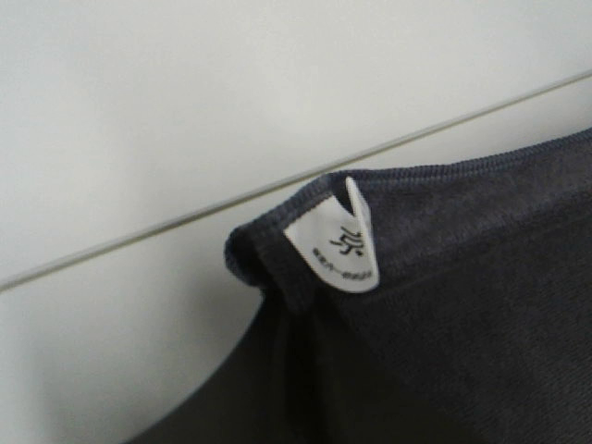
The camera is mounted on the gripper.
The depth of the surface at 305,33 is 0.252m.
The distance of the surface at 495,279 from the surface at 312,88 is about 0.126m.
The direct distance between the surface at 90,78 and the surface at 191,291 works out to 0.120m.
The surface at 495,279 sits 0.197m from the camera.
